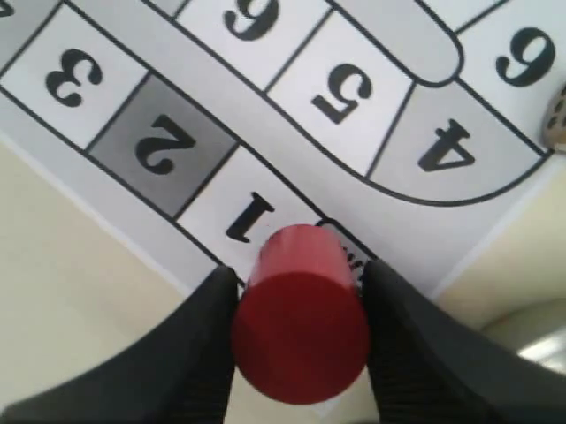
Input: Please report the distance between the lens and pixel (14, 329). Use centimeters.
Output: 19.3 cm
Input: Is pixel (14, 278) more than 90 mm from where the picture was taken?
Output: Yes
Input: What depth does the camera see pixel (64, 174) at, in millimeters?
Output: 186 mm
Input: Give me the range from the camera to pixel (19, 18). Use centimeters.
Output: 18.1 cm
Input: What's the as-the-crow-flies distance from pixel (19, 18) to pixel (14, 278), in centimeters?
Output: 11.0 cm
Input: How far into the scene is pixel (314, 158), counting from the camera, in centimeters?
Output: 18.1 cm
